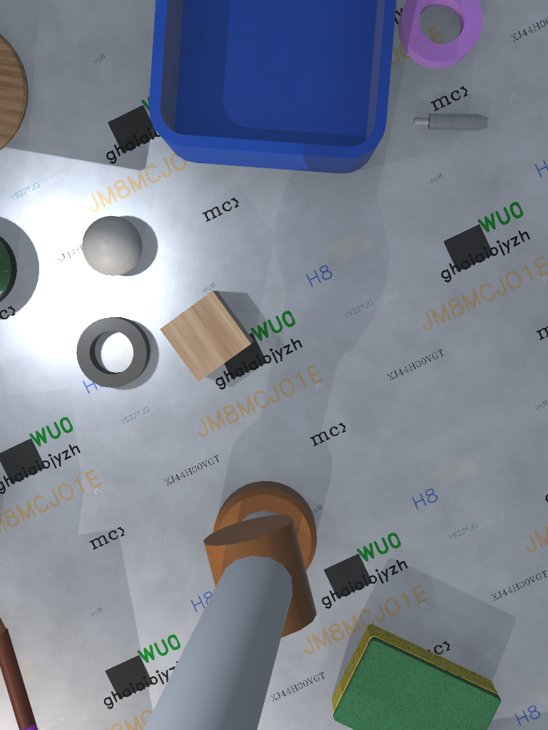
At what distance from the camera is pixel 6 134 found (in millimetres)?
711

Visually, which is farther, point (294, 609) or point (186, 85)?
point (186, 85)

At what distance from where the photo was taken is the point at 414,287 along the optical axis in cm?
72.1

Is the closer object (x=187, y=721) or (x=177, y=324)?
(x=187, y=721)

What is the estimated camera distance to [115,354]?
729mm

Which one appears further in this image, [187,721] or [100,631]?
[100,631]

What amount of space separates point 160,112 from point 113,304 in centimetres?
15.8

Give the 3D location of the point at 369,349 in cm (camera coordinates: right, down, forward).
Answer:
(7.1, -1.1, 72.5)

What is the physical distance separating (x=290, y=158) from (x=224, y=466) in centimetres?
23.4

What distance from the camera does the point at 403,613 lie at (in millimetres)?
740

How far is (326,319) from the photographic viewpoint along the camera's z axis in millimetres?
724

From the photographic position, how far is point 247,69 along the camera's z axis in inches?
27.91

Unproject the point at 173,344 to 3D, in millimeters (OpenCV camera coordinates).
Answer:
(-70, -14, 682)

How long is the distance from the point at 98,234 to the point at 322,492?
250 millimetres

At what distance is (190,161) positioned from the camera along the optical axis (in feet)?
2.350

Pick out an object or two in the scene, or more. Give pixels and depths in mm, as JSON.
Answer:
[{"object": "sponge", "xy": [409, 689], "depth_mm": 708}]

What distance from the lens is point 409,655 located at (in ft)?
2.320

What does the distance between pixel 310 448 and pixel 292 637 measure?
0.478 ft
